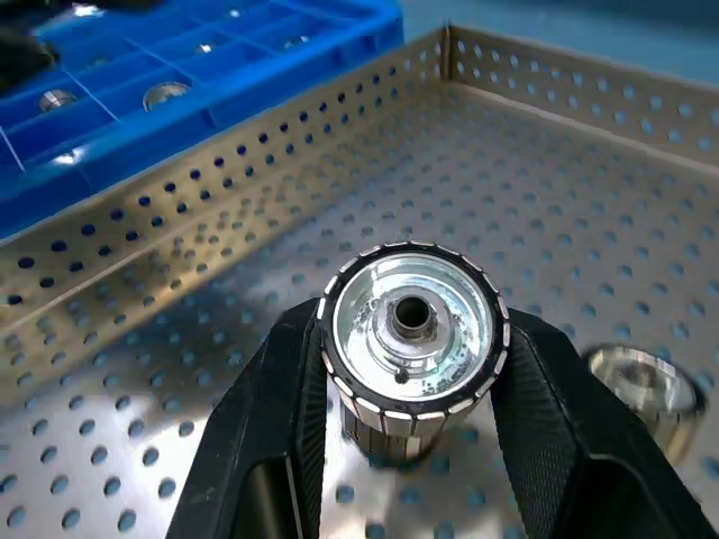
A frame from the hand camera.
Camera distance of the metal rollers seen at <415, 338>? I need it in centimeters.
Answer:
8.1 centimeters.
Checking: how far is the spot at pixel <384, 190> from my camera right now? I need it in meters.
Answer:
0.258 meters.
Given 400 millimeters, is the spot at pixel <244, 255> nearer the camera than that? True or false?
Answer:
True.
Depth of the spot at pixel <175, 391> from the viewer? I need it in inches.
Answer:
7.2 inches.
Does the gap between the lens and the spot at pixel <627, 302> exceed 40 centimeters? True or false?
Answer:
False.
